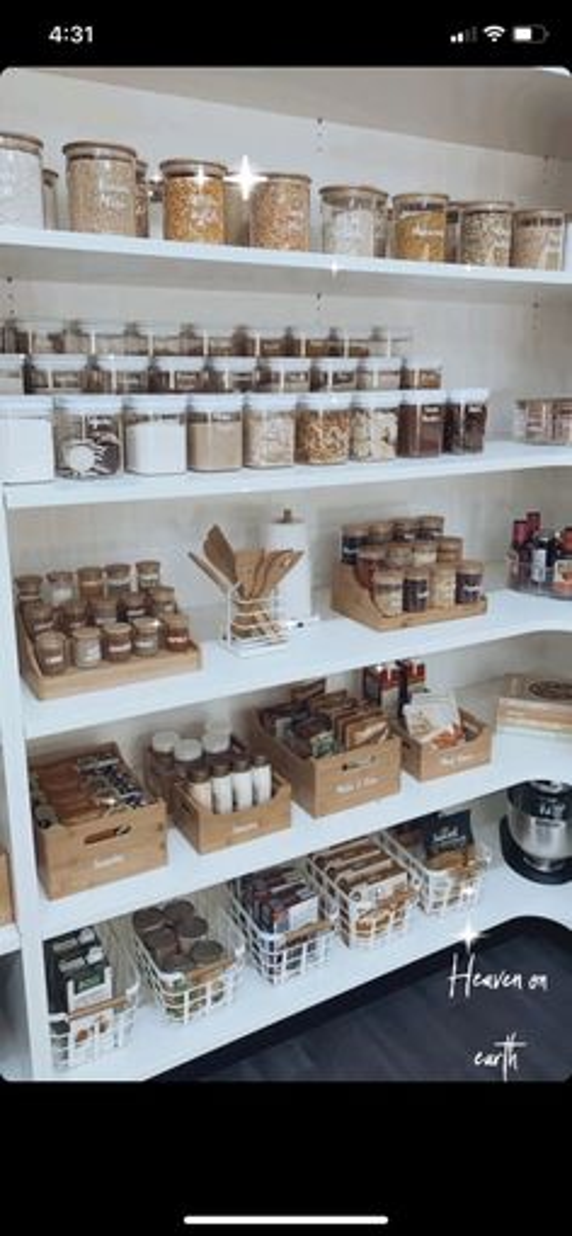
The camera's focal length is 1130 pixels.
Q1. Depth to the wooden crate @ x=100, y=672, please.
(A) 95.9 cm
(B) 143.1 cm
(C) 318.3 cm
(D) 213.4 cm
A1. (D) 213.4 cm

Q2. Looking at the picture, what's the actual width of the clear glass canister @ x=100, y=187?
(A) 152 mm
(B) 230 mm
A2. (A) 152 mm

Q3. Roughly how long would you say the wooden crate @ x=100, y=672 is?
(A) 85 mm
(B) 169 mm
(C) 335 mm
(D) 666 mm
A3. (C) 335 mm

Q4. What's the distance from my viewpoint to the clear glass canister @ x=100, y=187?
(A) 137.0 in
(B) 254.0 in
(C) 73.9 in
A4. (C) 73.9 in

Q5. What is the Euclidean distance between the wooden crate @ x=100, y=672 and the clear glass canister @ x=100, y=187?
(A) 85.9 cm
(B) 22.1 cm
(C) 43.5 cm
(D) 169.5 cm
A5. (A) 85.9 cm

